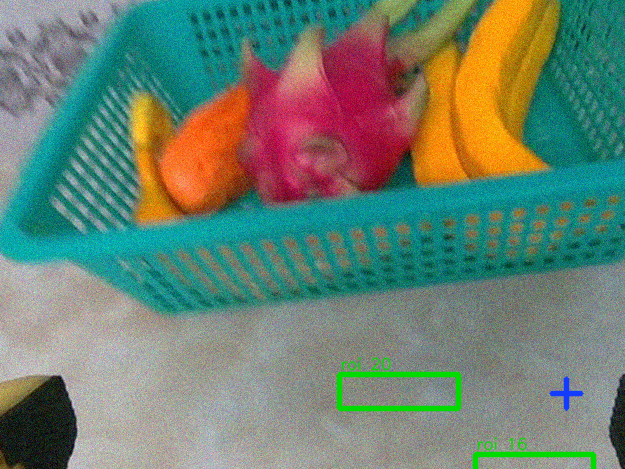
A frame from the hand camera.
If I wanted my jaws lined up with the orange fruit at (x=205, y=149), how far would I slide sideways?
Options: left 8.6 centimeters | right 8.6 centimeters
left 8.6 centimeters

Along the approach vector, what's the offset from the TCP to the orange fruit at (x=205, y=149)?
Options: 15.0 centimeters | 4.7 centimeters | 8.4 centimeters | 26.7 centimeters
26.7 centimeters

